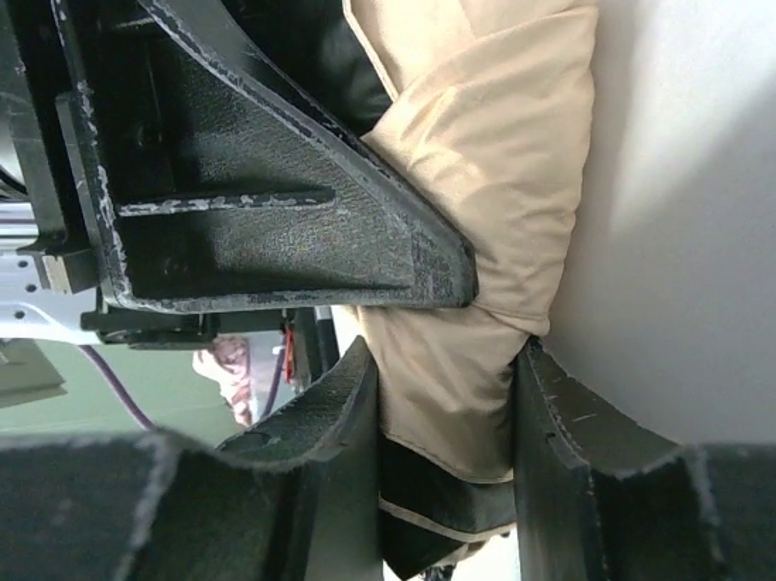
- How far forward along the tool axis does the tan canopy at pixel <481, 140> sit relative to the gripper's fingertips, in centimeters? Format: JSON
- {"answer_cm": 1.1}
